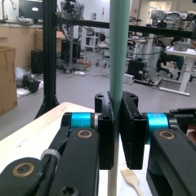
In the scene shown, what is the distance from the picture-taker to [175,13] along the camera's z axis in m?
2.578

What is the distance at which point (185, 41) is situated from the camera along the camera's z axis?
3.059 metres

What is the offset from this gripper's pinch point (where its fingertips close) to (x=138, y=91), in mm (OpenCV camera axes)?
(645, -118, 2757)

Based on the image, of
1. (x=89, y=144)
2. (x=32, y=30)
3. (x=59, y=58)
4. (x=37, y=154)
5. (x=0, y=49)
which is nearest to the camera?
(x=89, y=144)

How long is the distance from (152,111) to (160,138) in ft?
7.482

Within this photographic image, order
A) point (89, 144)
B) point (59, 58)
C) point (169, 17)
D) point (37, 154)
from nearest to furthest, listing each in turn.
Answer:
point (89, 144)
point (37, 154)
point (169, 17)
point (59, 58)

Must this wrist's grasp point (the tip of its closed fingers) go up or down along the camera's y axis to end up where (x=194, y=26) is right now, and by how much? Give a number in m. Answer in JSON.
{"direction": "up", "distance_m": 0.394}

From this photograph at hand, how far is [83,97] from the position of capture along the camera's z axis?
240.9cm

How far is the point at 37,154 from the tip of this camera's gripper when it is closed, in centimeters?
44.4

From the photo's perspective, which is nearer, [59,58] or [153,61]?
[153,61]

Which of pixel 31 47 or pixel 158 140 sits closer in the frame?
pixel 158 140

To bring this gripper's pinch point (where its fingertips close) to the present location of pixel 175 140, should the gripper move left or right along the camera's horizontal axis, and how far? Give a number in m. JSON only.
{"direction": "right", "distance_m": 0.020}

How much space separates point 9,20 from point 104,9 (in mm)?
3128

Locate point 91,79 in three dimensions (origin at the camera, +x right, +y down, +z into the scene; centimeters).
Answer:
(-12.4, -33.0, 318.2)

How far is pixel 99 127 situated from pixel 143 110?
223.1 centimetres

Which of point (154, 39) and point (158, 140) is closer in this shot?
point (158, 140)

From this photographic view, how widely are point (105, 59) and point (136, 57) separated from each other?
1593 millimetres

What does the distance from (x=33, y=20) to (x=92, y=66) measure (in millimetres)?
1500

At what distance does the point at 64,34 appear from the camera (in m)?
3.266

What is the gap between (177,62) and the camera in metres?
3.607

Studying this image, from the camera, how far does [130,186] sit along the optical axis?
0.424 m

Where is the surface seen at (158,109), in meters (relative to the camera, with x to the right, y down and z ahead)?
(0.789, 0.154, 2.298)

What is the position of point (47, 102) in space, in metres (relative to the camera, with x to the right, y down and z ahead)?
(-0.437, 0.039, 1.541)

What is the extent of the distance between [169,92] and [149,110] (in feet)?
3.050

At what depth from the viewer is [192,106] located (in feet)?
8.233

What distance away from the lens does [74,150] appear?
62 millimetres

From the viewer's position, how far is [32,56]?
10.177 feet
